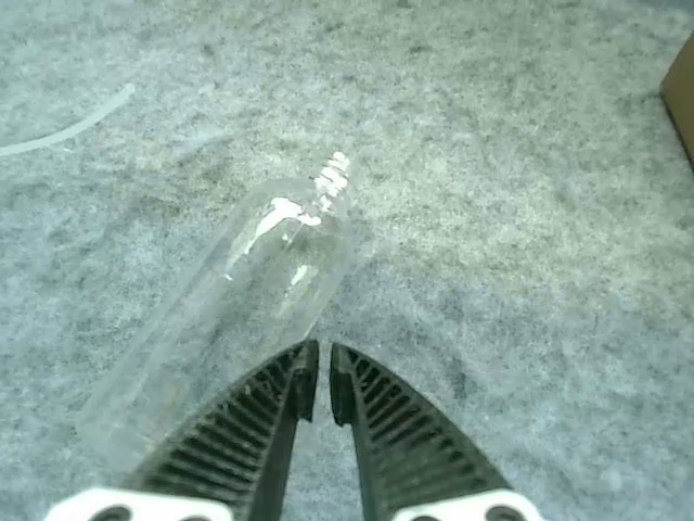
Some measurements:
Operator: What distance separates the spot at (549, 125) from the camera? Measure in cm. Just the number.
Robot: 19.5
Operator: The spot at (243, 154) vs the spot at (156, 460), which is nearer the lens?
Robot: spot at (156, 460)
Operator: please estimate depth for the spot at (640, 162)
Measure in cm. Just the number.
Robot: 18.6
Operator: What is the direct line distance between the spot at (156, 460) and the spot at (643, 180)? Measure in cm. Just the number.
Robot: 18.4
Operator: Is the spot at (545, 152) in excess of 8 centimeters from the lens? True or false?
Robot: true
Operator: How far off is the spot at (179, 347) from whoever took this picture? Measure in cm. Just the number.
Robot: 17.2
